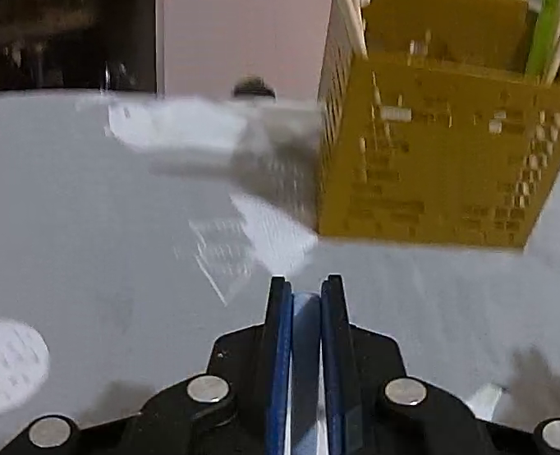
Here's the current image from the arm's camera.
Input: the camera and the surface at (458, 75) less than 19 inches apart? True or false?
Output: true
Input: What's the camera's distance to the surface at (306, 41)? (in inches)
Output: Roughly 53.5 inches.
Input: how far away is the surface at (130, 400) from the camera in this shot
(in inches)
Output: It's about 9.0 inches away.
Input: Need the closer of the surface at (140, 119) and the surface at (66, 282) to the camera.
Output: The surface at (66, 282) is the nearer one.
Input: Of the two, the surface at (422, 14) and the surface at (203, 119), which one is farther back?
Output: Probably the surface at (203, 119).
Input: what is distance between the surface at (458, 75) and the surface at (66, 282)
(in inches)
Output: Estimated: 9.8 inches.
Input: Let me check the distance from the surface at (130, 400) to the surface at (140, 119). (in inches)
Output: I get 9.6 inches.
